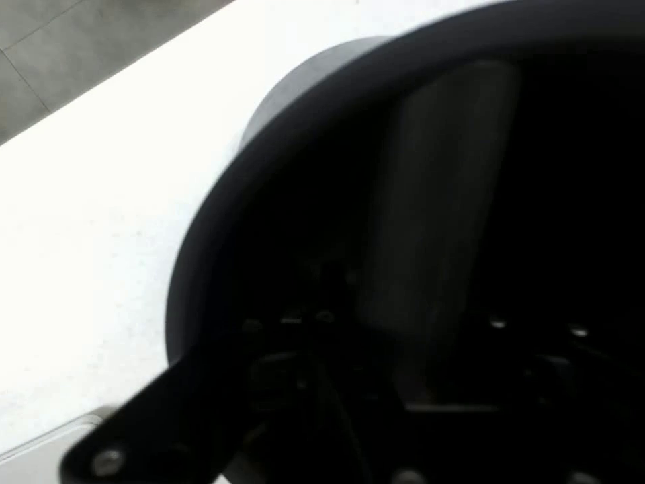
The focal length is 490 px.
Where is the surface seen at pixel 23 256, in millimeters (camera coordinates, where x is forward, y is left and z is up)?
(246, 155, -7)

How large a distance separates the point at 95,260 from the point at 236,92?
11.6cm

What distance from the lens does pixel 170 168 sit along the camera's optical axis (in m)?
0.235

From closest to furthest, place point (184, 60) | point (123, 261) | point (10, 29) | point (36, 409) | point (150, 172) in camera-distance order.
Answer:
point (184, 60) < point (150, 172) < point (123, 261) < point (36, 409) < point (10, 29)

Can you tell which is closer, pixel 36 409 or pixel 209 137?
pixel 209 137

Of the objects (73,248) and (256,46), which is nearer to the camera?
(256,46)

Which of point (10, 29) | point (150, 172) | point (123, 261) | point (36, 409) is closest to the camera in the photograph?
point (150, 172)

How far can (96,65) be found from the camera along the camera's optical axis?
1.027 m

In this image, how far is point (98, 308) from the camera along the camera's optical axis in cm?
26.7

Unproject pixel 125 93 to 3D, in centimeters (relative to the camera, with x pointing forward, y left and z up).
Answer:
(21.5, 8.8, 6.6)

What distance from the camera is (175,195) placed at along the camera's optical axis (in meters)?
0.242

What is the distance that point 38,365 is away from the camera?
28.0cm

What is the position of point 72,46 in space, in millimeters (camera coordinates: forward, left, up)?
(1001, 523, 410)

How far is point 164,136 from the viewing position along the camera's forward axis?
0.227 m

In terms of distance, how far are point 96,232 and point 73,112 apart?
0.201 feet

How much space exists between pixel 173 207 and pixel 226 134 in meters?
0.047

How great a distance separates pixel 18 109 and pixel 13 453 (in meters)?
0.982

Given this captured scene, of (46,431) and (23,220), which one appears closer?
(23,220)

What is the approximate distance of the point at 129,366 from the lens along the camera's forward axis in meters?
0.289

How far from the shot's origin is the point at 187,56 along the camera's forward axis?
0.694 feet

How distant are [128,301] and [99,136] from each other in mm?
94

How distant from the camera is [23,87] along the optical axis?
102.2 centimetres

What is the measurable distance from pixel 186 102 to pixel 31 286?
0.436 ft
